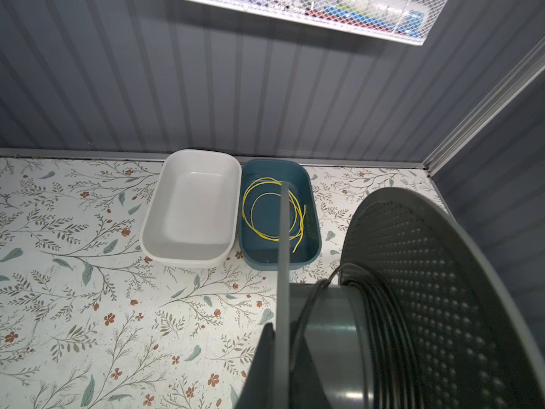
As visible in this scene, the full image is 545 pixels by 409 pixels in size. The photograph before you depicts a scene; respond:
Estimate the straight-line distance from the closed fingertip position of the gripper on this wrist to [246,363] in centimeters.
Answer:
35.9

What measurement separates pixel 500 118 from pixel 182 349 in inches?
34.61

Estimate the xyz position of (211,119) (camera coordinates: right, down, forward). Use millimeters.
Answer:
(-143, -189, 549)

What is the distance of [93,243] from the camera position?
0.450 meters

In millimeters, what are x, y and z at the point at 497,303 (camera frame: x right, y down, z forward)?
(65, 27, 64)

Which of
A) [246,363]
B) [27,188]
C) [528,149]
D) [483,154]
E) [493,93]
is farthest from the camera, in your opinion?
[483,154]

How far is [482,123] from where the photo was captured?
611mm

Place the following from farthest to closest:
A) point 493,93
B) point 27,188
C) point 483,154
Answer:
point 483,154 > point 493,93 > point 27,188

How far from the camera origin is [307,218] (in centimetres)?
52.9

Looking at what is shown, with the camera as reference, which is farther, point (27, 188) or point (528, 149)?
point (528, 149)

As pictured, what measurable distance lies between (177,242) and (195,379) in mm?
227

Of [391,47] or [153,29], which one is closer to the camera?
[153,29]

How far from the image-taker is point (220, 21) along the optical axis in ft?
1.303

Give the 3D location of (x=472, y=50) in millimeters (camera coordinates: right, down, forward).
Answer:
(430, -309, 478)

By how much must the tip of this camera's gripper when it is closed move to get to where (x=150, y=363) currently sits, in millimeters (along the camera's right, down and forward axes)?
(-195, 185, 276)

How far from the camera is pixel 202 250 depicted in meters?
0.473

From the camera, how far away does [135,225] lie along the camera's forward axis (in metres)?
0.482

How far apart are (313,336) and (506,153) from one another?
0.752 metres

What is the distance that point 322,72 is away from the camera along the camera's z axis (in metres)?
0.484

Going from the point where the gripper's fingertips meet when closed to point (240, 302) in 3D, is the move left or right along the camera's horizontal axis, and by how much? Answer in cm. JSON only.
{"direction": "left", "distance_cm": 6.2}

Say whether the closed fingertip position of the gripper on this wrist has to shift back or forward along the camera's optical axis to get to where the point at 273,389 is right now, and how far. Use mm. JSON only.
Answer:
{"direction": "back", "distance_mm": 33}

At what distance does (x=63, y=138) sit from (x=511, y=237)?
3.627 ft

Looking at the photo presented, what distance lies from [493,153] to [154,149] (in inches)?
35.14

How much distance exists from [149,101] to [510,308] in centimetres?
59.3

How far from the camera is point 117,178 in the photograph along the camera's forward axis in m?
0.531

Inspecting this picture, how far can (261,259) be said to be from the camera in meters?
0.483

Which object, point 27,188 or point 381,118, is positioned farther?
point 381,118
